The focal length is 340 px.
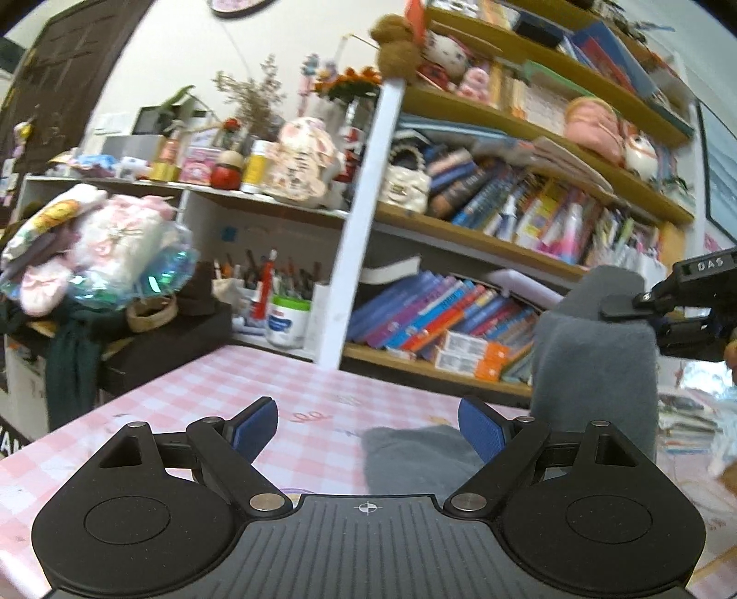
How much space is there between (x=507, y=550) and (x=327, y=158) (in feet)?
2.168

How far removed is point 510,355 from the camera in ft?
2.425

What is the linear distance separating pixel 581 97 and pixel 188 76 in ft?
4.016

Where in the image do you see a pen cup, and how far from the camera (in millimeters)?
(288, 318), 705 millimeters

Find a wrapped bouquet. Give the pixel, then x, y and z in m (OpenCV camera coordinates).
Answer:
(106, 258), at (-0.376, -0.085, 0.381)

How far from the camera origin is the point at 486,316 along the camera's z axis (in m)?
0.739

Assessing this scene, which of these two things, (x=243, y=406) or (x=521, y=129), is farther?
(x=521, y=129)

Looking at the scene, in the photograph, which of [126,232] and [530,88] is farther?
[530,88]

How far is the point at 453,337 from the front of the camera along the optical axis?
0.685 metres

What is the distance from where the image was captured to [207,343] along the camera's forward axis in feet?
1.812

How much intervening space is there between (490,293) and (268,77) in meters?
0.772

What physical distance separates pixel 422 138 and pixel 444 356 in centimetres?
45.6

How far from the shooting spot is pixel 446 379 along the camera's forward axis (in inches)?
26.72

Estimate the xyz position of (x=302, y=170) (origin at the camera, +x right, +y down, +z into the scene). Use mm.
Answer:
(-129, -284, 612)

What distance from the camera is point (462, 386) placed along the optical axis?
2.339 ft

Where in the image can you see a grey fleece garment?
[594,369]

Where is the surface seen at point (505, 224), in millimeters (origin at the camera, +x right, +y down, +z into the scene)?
(297, -203, 690)

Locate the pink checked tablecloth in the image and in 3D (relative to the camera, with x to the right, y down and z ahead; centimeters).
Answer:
[295, 415], at (-9.1, 12.0, 40.7)

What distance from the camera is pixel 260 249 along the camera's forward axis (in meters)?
0.925

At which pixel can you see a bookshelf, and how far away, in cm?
[484, 240], 65.3 cm

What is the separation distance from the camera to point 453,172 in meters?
0.693
